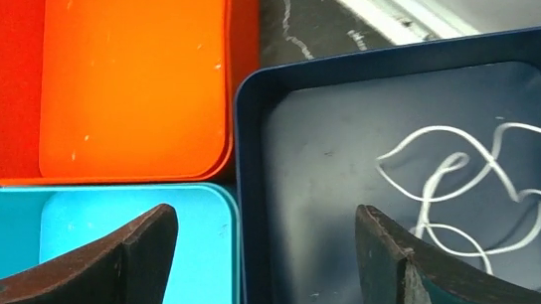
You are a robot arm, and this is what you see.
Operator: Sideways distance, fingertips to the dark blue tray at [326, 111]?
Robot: right 37 millimetres
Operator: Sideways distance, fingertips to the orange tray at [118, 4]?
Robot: left 120 millimetres
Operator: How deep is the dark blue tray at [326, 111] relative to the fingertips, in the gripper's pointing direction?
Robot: ~130 millimetres
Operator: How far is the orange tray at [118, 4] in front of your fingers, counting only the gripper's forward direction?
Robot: ~232 millimetres
